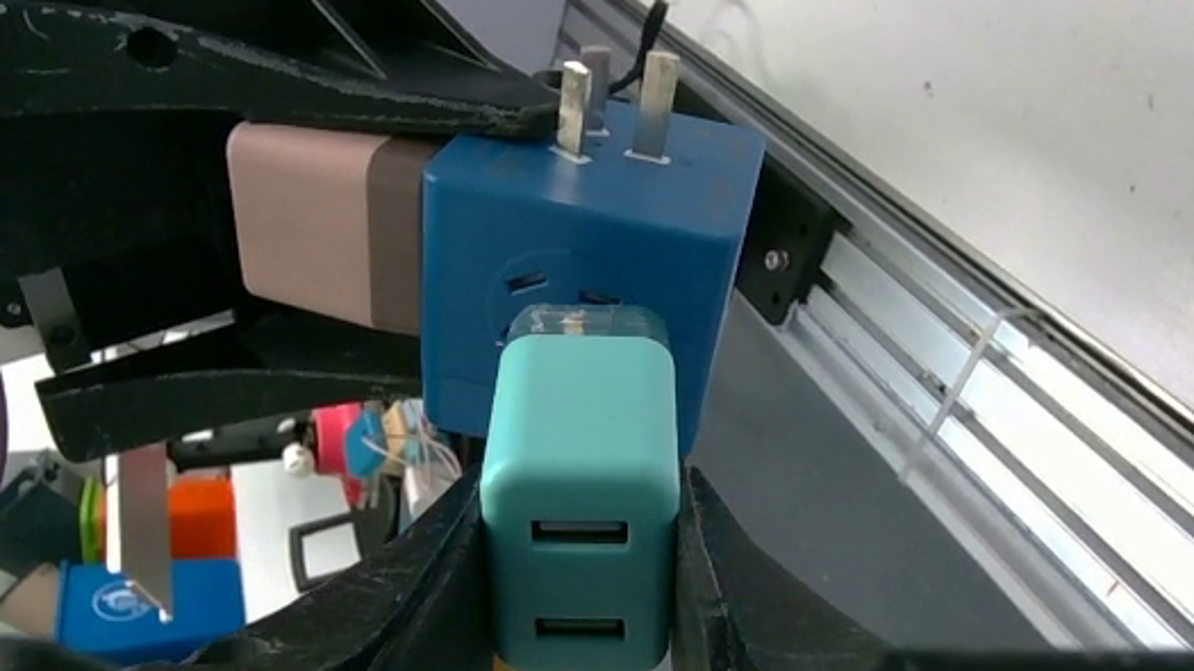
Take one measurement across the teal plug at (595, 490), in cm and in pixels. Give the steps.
Actual size ~ 2.5 cm
Edges: (481, 490), (678, 490)
Apparent size = 678 - 481 = 197 px
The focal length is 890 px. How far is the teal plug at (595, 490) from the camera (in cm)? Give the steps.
Depth = focal length * actual size / apparent size = 890 * 2.5 / 197 = 11.3 cm
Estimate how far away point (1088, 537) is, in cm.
31.9
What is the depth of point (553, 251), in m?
0.161
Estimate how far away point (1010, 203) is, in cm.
34.9
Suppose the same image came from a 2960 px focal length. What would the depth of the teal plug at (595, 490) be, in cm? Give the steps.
Depth = focal length * actual size / apparent size = 2960 * 2.5 / 197 = 37.6 cm
